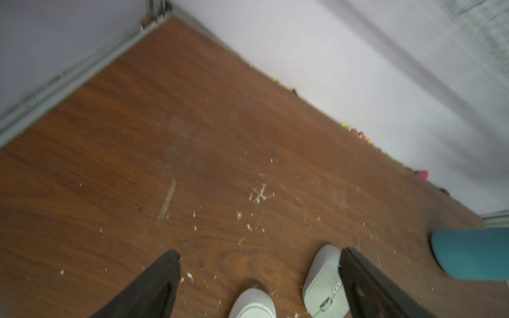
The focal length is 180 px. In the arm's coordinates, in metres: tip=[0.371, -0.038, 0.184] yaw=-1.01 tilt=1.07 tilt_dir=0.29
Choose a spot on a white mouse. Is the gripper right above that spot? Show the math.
White mouse: at (324, 296)
Spot straight below the gripper: (197, 265)
Offset right in the picture: about 0.173 m
Offset up in the picture: about -0.034 m
Picture right, in the arm's axes = (cos(yaw), sin(yaw)) = (cos(-1.01), sin(-1.01)) = (0.532, -0.847)
Picture up, in the arm's axes = (-sin(yaw), cos(yaw)) = (0.847, 0.532)
Move = offset right * picture right + offset up * picture up = 0.173 * (0.532, -0.847) + (-0.034) * (0.847, 0.532) = (0.063, -0.165) m
New position = tip + move = (0.371, -0.038) + (0.063, -0.165) = (0.434, -0.203) m
Distance to move = sqrt(0.063^2 + (-0.165)^2) = 0.177 m
Lined up (within 0.02 m)? 0.177 >= 0.02, so no
